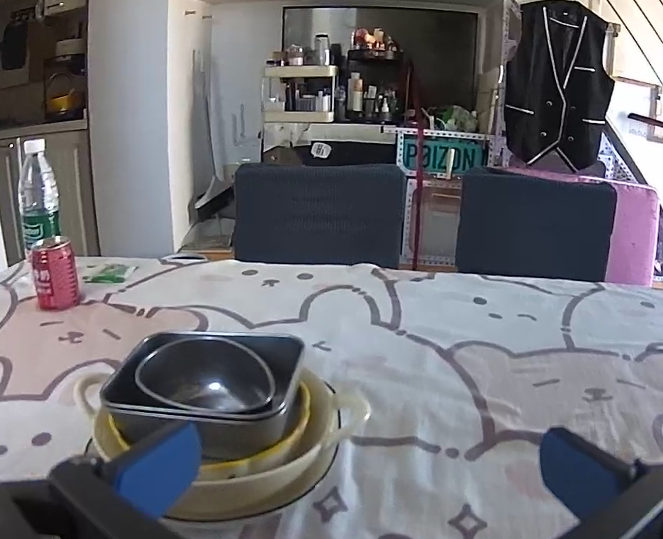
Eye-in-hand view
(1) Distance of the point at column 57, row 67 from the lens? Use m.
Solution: 2.36 m
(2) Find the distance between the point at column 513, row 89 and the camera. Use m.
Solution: 2.00 m
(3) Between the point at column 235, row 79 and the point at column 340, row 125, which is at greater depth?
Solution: the point at column 235, row 79
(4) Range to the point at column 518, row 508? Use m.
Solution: 0.35 m
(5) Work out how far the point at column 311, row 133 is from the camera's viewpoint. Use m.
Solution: 2.33 m
